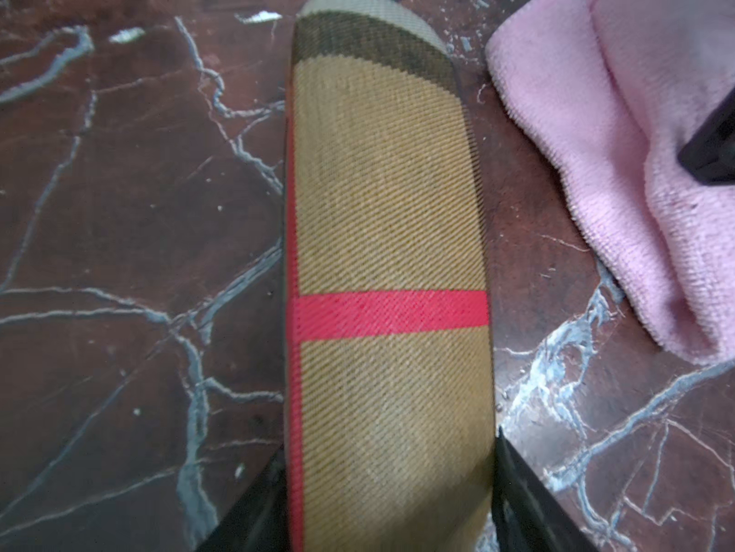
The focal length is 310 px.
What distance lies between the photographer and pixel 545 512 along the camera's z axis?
6.1 centimetres

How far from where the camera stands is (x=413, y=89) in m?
0.082

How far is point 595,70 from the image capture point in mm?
131

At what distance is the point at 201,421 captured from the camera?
0.344ft

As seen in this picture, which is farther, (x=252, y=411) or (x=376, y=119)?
(x=252, y=411)

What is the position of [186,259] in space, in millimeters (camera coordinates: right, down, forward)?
(-62, -5, 113)

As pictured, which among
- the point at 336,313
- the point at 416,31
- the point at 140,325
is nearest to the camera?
the point at 336,313

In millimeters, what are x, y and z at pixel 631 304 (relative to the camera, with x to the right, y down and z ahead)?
(111, 11, 121)

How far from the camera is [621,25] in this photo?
121 millimetres

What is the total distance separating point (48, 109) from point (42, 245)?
4.6cm

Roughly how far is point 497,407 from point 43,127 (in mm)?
185

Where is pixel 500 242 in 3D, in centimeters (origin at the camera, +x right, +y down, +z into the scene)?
(5.5, -1.3, 12.1)

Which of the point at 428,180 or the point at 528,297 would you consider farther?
the point at 528,297

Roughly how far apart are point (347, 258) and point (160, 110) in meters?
0.103

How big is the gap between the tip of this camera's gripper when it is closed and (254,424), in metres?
0.047

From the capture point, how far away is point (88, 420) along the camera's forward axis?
4.06 inches

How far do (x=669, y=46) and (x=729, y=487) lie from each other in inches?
6.52

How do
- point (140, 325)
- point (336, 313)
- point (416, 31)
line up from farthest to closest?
point (140, 325), point (416, 31), point (336, 313)

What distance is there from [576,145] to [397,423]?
0.132 meters

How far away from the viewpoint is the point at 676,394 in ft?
0.380

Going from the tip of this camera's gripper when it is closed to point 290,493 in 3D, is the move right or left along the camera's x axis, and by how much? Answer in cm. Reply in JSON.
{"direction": "left", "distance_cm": 2.4}

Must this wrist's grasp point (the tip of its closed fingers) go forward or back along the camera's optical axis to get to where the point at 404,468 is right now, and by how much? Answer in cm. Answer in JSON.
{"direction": "back", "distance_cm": 2.7}

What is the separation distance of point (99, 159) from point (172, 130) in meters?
0.025

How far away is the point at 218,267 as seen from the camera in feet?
0.370

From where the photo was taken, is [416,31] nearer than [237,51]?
Yes

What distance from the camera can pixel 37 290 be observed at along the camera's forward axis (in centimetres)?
10.8

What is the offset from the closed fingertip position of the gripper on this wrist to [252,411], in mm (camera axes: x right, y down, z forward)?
(-46, -8, 11)
